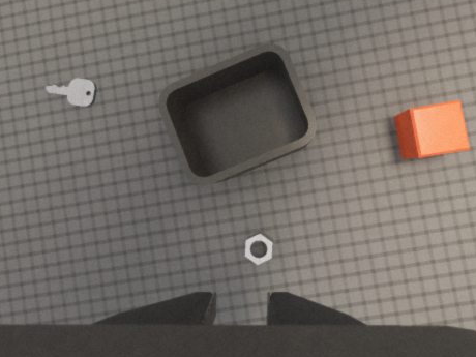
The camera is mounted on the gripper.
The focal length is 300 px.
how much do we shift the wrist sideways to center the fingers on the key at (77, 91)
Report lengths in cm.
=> Left 14.6 centimeters
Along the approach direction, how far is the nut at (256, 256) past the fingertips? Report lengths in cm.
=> About 12.2 centimeters
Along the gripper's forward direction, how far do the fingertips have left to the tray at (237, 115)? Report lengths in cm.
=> About 13.1 centimeters
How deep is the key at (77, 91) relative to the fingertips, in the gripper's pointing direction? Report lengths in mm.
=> About 140 millimeters
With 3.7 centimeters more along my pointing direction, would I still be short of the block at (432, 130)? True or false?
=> True
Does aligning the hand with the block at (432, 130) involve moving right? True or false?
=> True
